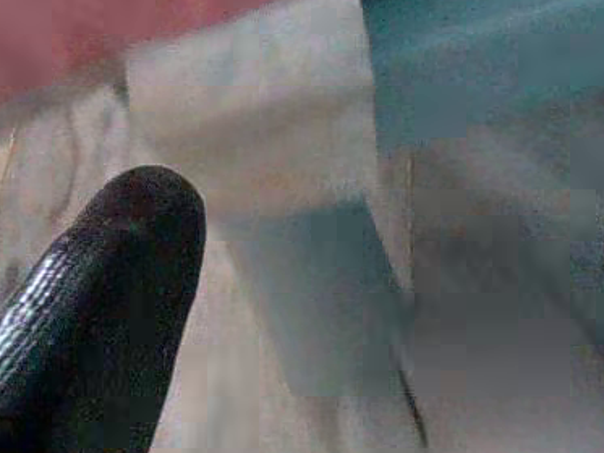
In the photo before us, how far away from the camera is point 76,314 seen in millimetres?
67

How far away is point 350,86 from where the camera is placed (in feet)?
0.399

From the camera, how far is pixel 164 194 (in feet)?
0.294

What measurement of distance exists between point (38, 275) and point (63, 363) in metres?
0.011

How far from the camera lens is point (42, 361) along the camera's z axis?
6.3cm

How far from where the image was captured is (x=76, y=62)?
119 mm

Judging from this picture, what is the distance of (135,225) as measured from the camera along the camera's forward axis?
0.078 meters

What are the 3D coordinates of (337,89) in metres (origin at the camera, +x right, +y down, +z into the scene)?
(0.007, -0.025, 0.121)

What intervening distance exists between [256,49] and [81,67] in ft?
0.109

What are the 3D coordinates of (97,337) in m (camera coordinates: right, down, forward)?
(-0.020, 0.011, 0.069)

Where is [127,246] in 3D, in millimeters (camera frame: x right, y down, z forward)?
(-19, 2, 75)

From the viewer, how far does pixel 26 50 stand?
0.118 m

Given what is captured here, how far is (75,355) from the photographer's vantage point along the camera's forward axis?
0.215 feet

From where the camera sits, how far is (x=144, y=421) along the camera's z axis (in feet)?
0.277
